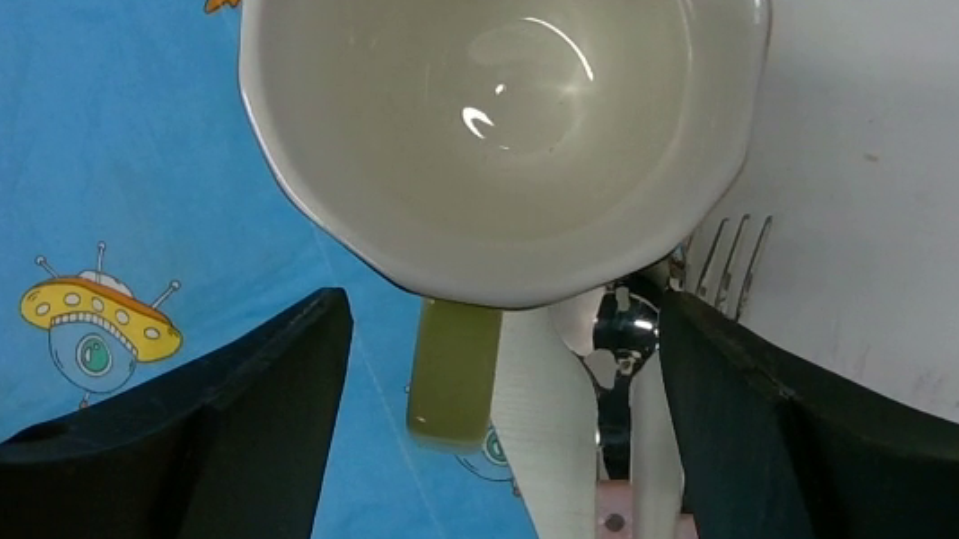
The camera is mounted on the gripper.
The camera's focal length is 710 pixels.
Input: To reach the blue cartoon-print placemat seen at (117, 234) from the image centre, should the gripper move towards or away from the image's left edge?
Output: Towards
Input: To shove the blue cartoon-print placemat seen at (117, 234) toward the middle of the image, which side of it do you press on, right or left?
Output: Left
